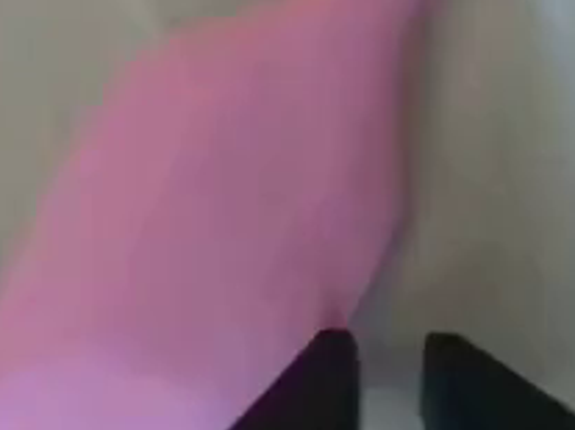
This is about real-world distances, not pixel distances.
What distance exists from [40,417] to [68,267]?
18 millimetres

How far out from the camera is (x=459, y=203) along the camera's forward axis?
0.325 ft

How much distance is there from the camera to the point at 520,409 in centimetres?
8.3

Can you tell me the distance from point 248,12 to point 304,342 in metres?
0.038

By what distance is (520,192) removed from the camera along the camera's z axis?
0.322 feet

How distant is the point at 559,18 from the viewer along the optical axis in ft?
0.311

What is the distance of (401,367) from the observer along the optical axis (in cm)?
10.3

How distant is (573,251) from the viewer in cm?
9.8

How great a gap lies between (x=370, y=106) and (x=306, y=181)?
0.011m

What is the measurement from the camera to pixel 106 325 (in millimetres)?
103

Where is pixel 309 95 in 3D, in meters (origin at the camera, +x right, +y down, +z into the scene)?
(0.002, -0.013, 0.096)

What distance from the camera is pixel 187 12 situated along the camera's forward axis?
10.6cm

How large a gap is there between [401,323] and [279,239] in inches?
0.67

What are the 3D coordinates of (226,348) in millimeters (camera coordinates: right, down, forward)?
(-7, 15, 102)

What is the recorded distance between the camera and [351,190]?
0.097m

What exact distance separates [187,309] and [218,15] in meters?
0.034

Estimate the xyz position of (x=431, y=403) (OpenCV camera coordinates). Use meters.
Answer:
(0.016, 0.021, 0.099)

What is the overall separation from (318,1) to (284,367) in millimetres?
40
